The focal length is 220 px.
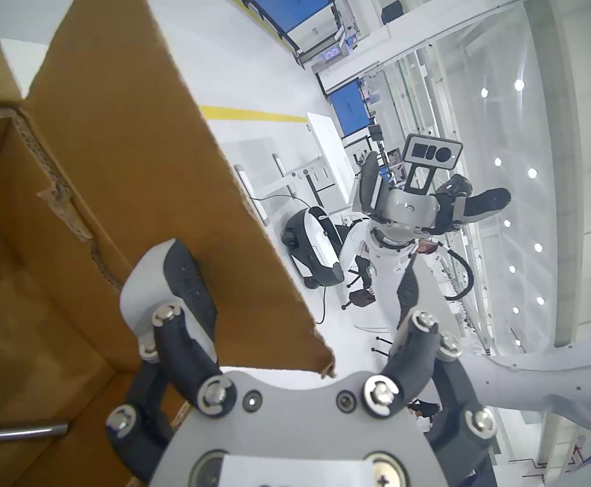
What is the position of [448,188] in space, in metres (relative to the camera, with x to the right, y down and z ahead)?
(1.126, -0.404, 1.591)

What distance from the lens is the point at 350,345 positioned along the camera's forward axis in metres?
2.58

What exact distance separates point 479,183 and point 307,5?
211.58 inches

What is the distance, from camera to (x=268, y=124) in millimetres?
2459

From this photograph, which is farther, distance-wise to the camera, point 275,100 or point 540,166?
point 540,166

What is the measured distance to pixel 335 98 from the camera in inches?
215.80

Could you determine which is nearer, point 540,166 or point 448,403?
point 448,403

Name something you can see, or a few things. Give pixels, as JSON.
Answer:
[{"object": "thin metal rod", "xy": [29, 432]}]

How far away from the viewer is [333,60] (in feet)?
16.11

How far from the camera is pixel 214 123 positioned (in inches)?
64.15

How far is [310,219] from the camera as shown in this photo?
187.8 centimetres

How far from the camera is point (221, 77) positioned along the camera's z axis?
6.165ft

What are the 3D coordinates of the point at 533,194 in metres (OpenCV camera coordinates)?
(5.047, -1.041, 4.294)

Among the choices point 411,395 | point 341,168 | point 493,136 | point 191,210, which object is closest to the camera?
point 411,395

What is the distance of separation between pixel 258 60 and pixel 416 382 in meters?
3.52

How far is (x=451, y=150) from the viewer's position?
0.884 feet

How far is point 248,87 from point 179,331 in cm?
279.3

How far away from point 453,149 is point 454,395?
11.79 inches
